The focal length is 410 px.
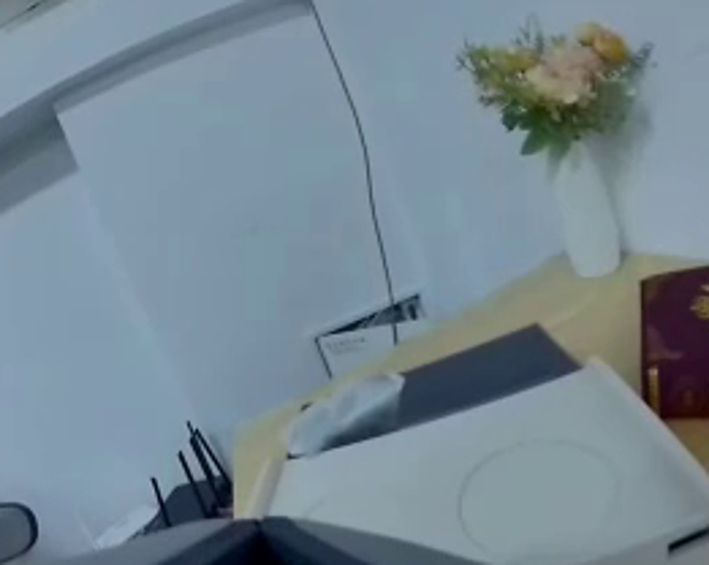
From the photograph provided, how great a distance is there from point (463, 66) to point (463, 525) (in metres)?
0.475

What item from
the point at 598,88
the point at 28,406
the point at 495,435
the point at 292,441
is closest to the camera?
the point at 495,435

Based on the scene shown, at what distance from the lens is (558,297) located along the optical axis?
21.01 inches

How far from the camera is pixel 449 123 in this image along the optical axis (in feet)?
2.765

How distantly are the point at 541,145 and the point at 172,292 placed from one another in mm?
784

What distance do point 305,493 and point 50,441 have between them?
1.061 metres

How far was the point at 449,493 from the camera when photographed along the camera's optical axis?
0.691 feet

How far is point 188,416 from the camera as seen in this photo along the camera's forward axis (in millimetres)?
985

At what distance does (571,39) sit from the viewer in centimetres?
47.7

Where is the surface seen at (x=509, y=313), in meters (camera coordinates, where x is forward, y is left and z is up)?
(0.553, -0.208, -0.039)

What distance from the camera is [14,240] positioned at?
822 millimetres

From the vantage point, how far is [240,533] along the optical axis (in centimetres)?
8.8

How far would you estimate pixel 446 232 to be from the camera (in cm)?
101.8

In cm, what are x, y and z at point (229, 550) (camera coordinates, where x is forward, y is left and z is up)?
(7.8, 2.6, -6.1)

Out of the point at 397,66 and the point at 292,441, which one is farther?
the point at 397,66

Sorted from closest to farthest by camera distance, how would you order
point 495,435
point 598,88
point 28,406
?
point 495,435 → point 598,88 → point 28,406

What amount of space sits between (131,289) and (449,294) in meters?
0.778

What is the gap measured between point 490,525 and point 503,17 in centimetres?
66.8

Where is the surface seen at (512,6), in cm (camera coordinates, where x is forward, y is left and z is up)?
(55.2, -24.5, 40.0)

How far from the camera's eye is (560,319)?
47.9 cm

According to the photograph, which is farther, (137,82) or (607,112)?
(137,82)

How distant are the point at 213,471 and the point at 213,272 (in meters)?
0.518
